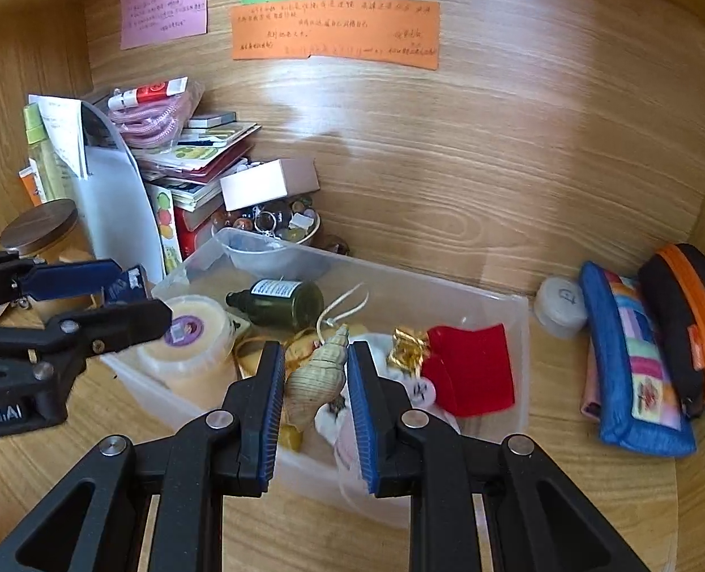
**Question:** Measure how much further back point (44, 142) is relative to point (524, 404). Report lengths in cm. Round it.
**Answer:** 7 cm

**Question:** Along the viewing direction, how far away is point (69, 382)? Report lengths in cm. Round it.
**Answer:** 8 cm

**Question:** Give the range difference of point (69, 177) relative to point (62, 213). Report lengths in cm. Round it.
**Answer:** 7 cm

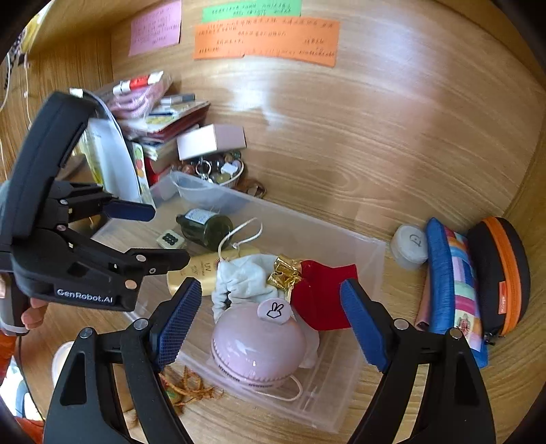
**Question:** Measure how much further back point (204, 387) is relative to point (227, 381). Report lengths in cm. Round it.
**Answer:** 4 cm

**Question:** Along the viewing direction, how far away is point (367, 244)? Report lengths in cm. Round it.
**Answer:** 18 cm

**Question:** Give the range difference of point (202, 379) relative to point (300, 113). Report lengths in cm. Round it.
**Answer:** -9 cm

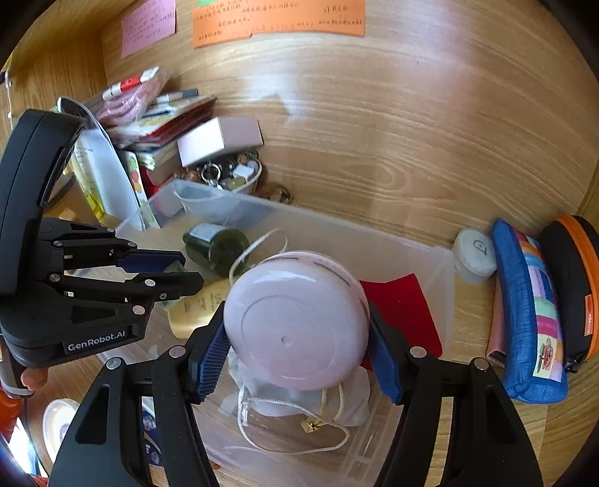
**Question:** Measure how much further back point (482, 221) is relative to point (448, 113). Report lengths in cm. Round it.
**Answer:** 5 cm

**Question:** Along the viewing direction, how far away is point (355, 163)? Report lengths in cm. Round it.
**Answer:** 24 cm

